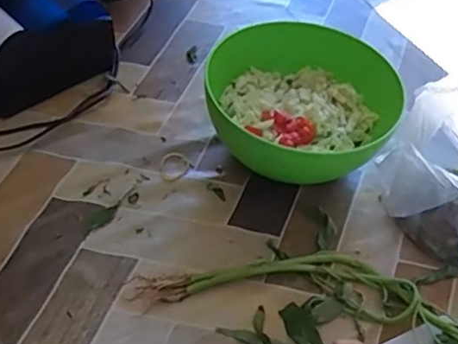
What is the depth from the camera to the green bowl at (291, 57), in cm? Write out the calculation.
Opposite edges: (205, 102), (405, 102)
Physical span across the view ≈ 20.0 cm
Apparent span = 405 − 205 = 200 px
Focal length ≈ 590 px
Depth = focal length × physical span / apparent span = 590 × 20.0 / 200 = 59.0 cm
